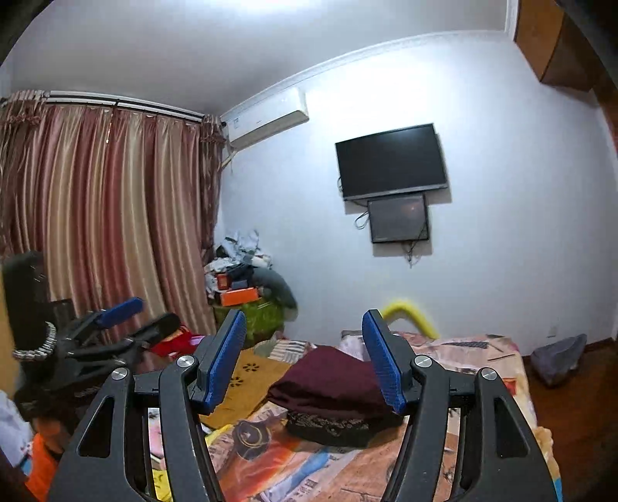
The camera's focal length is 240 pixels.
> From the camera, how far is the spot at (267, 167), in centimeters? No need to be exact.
approx. 200cm
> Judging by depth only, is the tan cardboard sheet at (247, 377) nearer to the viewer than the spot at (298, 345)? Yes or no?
yes
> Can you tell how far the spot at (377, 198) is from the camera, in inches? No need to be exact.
approx. 58in
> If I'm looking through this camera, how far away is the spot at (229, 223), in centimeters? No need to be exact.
approx. 232cm
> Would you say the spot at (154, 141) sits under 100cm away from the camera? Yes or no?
no
